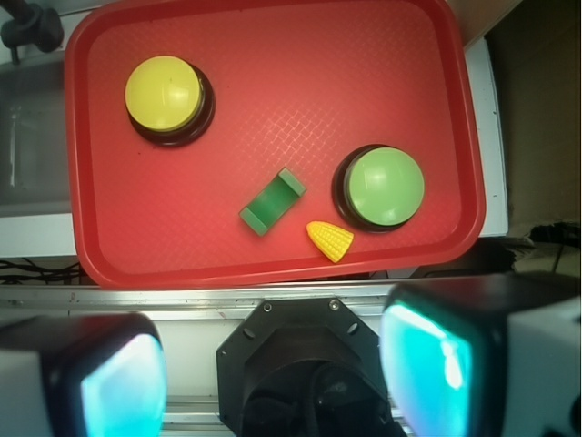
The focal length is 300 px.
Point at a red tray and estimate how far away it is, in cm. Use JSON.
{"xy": [273, 55], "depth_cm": 30.6}
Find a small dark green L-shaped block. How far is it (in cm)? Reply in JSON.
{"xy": [272, 201], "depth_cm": 28.6}
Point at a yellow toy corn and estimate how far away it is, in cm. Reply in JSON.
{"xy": [330, 240], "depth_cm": 28.0}
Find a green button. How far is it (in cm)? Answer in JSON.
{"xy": [386, 187], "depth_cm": 26.9}
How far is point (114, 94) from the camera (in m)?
0.30
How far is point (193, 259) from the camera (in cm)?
29.7
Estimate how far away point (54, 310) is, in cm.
29.0
